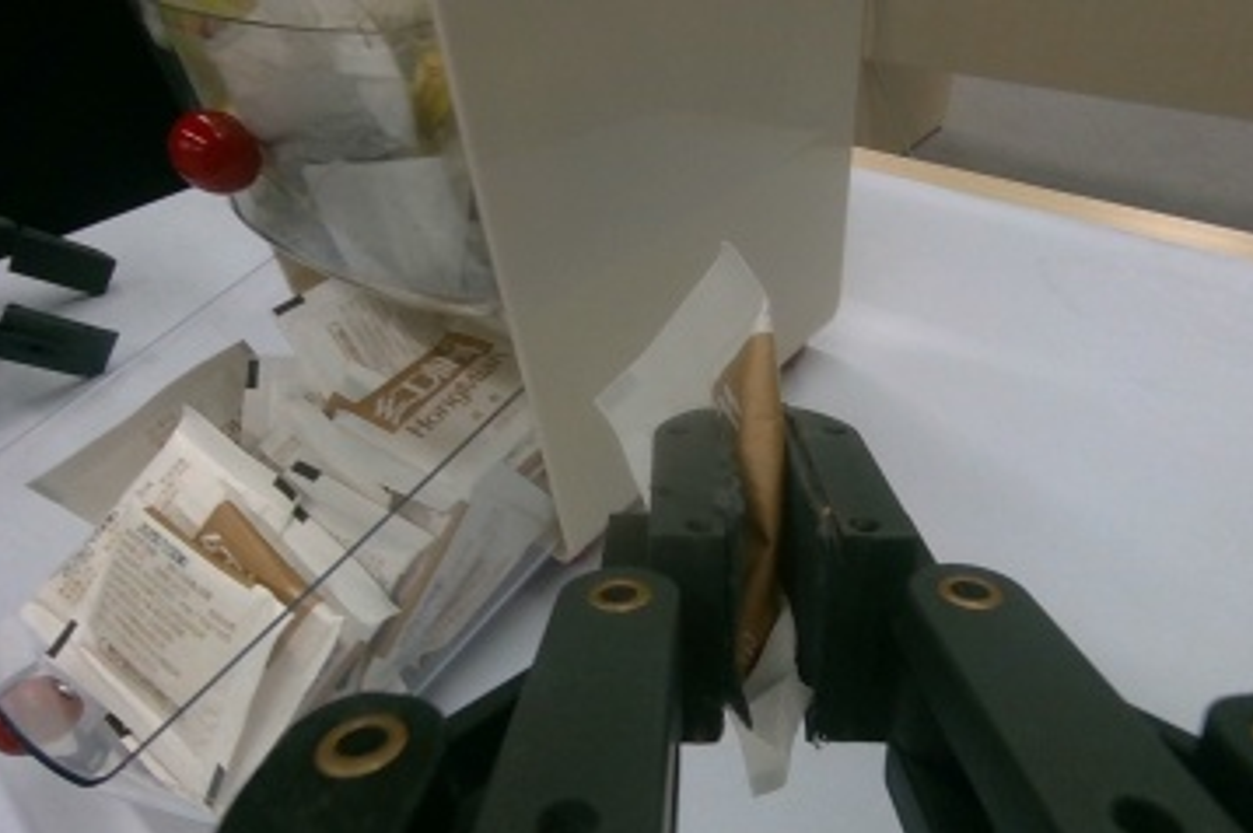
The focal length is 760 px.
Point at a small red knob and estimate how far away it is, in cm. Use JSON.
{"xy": [211, 145], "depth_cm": 15.9}
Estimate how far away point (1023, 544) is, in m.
0.238
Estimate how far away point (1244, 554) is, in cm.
23.1
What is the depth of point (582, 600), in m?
0.069
